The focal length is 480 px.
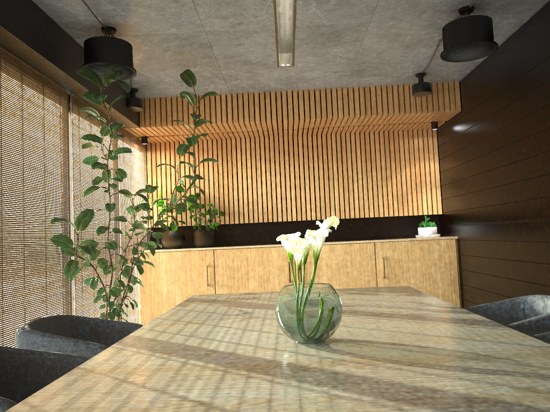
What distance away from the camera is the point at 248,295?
3.84 m

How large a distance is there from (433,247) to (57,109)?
5439mm

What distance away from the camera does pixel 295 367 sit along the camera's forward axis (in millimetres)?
1675

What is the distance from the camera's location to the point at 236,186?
7.96 metres

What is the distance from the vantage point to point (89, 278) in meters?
5.25

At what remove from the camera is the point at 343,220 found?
8077 millimetres

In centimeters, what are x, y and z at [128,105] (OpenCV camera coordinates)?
(-196, -135, 639)

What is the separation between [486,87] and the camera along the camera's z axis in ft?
19.5

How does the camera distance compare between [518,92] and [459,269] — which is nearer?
[518,92]

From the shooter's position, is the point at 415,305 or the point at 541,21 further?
the point at 541,21

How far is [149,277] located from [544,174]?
546 cm

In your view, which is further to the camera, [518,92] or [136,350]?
[518,92]

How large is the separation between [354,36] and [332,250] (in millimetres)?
3300

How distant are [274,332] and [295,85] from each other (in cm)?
494

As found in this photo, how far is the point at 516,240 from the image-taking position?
17.6 feet

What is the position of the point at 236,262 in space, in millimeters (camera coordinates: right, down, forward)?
(-595, 858, 7278)

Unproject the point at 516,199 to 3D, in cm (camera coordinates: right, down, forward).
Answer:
(269, -7, 531)

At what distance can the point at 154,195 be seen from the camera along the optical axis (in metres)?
7.99

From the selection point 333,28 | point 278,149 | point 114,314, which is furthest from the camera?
point 278,149

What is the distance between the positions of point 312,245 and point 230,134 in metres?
5.79

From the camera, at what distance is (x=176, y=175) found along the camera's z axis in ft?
26.3

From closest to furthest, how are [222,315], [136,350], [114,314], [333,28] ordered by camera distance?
[136,350], [222,315], [333,28], [114,314]

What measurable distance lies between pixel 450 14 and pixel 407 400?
4.38m
